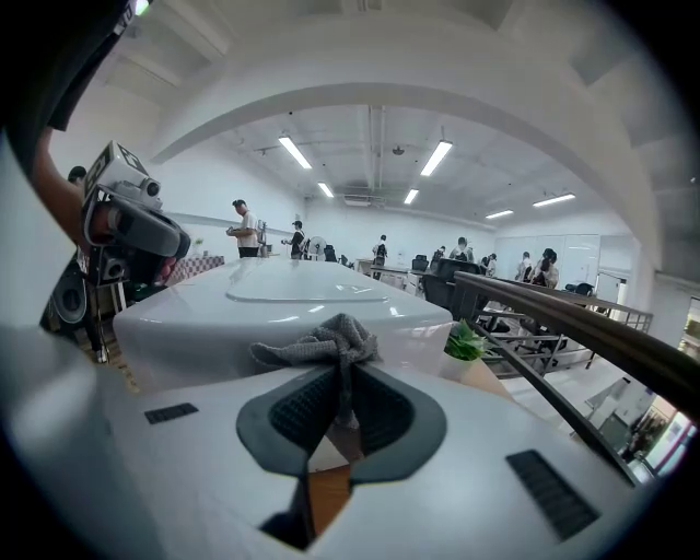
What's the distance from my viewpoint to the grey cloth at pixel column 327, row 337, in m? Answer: Approx. 0.086 meters.
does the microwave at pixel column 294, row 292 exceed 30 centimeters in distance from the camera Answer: No.
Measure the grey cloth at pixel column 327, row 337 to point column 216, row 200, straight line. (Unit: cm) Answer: Approx. 398.8 centimeters.
